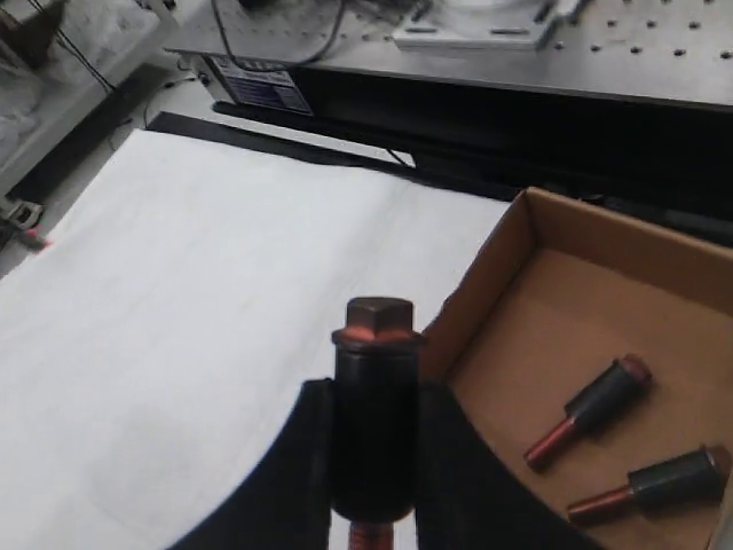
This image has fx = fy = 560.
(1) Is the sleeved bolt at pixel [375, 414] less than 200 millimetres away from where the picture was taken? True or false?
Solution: true
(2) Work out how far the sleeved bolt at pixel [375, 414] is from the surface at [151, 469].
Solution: about 337 millimetres
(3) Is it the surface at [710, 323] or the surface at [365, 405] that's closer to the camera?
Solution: the surface at [365, 405]
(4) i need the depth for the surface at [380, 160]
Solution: about 480 millimetres
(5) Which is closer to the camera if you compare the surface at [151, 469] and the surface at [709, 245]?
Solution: the surface at [709, 245]
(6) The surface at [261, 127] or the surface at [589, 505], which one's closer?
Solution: the surface at [589, 505]
